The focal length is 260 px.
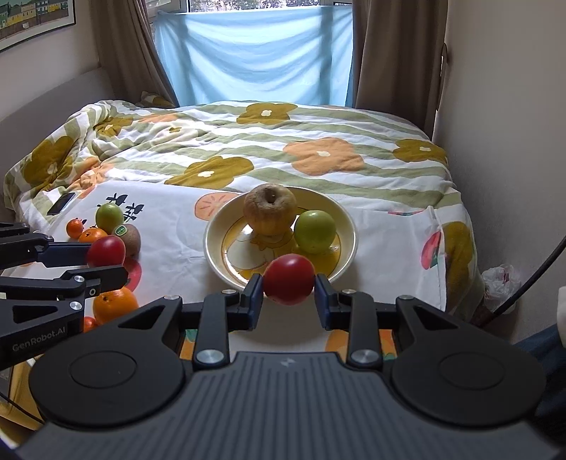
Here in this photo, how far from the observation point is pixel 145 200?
1.497 ft

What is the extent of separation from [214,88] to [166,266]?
157.1 cm

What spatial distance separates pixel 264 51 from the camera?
1382mm

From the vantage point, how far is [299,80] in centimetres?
147.5

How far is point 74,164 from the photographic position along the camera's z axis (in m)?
0.861

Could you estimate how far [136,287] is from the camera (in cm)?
30.9

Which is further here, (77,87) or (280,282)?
(77,87)

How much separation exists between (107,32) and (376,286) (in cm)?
209.7

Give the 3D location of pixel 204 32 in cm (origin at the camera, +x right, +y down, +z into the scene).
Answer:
(-51.7, -117.6, 132.1)

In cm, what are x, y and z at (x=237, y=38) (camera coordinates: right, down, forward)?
(-29.9, -110.7, 133.8)

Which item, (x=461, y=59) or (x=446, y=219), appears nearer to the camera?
(x=446, y=219)

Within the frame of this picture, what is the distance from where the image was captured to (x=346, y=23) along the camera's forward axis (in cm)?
119.1

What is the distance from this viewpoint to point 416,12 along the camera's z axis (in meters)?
0.927

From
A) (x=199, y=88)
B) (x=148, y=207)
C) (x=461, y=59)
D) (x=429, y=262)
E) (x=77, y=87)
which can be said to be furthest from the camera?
(x=199, y=88)

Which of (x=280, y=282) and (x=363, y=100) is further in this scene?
(x=363, y=100)

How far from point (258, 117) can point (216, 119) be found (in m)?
0.208

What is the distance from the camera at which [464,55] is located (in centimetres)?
81.1

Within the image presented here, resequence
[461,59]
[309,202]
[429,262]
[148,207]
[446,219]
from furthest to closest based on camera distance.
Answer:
[461,59] > [446,219] > [148,207] > [309,202] > [429,262]

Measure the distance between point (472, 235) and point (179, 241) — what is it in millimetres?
708

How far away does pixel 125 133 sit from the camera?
3.655 ft

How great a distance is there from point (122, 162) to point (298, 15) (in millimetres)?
1243

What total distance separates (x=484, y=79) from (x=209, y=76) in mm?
1573

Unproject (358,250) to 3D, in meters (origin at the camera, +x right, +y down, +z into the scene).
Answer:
(0.101, 0.046, 0.355)
